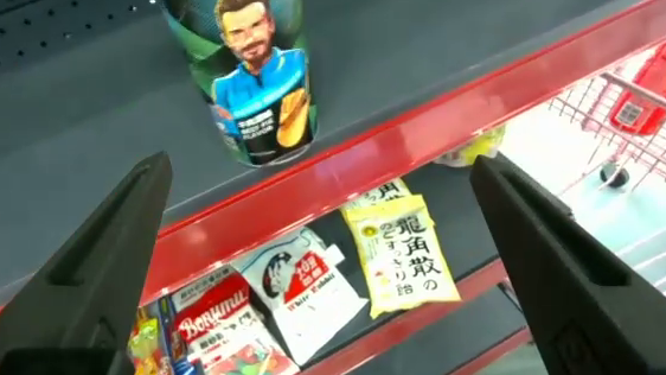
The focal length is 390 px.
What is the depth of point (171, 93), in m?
0.327
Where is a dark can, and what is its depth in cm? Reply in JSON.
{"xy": [230, 4], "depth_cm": 17.2}
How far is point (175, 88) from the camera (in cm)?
32.9
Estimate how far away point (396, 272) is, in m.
0.595
